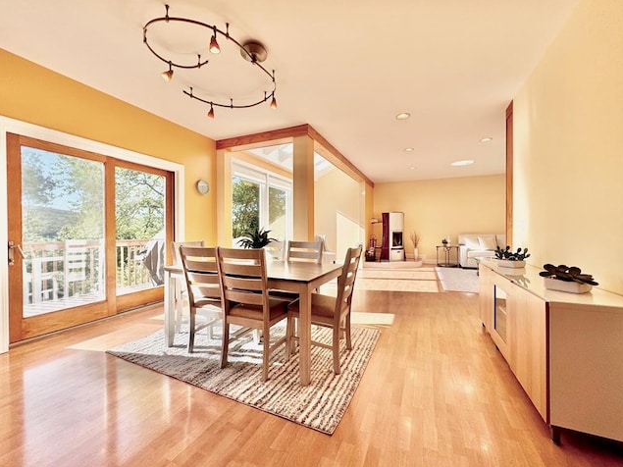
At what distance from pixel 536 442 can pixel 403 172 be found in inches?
266

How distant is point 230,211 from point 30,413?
3633 millimetres

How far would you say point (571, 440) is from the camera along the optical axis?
55.2 inches

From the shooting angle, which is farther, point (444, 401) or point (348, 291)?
point (348, 291)

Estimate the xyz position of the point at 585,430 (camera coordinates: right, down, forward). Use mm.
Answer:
(1272, 914, 1316)

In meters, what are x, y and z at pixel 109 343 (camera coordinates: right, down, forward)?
(-1.85, 1.01, 2.61)

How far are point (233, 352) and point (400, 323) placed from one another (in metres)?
1.84

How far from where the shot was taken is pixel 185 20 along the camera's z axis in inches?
75.2

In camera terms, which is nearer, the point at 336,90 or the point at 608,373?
the point at 608,373

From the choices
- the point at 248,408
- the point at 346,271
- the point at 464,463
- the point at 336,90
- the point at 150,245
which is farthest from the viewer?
the point at 150,245

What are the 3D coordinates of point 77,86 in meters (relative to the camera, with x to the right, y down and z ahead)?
(-2.41, -1.51, 2.92)

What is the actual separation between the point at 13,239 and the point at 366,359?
3261 millimetres

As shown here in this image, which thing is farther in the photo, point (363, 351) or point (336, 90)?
point (336, 90)

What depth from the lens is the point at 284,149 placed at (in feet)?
21.2

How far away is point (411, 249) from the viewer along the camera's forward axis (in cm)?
889

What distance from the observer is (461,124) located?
405 centimetres

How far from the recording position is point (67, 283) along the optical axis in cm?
302

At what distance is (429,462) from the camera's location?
1268 millimetres

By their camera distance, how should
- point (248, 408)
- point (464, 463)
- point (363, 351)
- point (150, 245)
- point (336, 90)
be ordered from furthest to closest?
1. point (150, 245)
2. point (336, 90)
3. point (363, 351)
4. point (248, 408)
5. point (464, 463)

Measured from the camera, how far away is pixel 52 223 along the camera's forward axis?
2.87 m

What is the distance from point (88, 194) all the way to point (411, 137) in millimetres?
4541

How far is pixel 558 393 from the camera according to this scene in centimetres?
135

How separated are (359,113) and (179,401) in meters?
3.53
